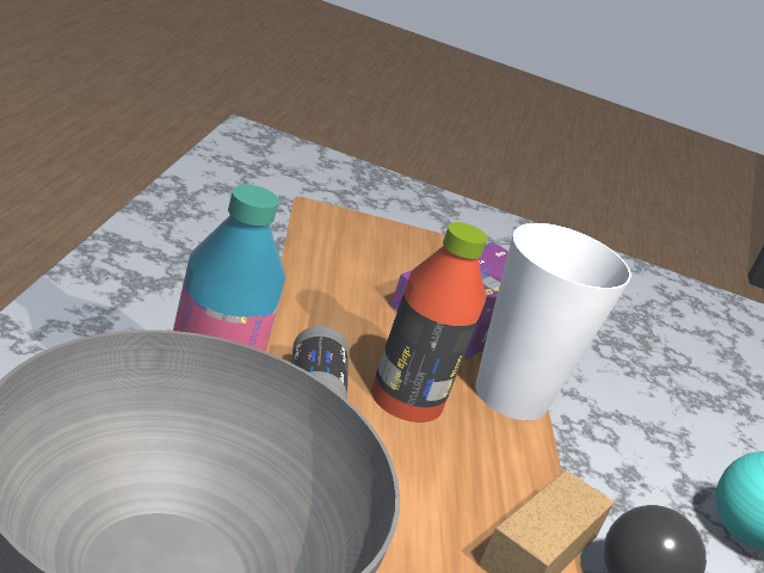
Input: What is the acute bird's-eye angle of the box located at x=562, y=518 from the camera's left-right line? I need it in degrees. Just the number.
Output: 52
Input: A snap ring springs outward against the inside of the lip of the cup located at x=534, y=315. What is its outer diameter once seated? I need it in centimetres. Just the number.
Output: 9.3
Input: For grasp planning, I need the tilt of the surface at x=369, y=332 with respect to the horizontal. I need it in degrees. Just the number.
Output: 0
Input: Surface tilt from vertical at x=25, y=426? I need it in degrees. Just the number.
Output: 27
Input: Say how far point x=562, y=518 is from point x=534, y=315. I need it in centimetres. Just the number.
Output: 16.3
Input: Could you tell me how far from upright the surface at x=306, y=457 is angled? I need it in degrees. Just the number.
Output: 32
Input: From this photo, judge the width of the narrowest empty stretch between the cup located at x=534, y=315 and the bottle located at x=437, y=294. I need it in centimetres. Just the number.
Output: 2.5
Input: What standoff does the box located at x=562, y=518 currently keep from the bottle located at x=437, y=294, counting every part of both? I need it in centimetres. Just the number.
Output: 11.1
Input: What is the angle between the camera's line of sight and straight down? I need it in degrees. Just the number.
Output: 62
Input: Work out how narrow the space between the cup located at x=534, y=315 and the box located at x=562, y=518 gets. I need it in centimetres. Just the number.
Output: 9.4
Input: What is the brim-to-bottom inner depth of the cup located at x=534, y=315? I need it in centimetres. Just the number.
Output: 13.1
